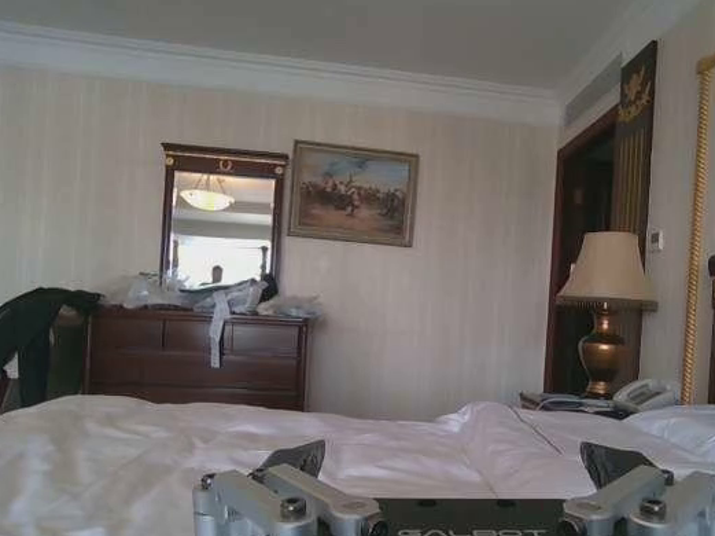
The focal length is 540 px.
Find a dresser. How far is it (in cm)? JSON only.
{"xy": [148, 355], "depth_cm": 289.4}
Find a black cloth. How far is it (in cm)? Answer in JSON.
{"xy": [24, 320], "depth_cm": 249.1}
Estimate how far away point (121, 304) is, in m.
2.911
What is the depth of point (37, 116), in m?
3.244
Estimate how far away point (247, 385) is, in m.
2.981
